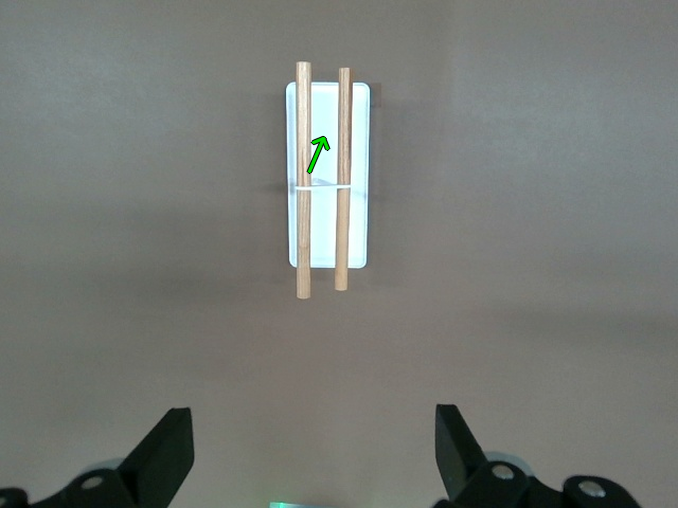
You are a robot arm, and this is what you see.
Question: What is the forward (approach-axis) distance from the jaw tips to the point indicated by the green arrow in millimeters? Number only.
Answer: 373

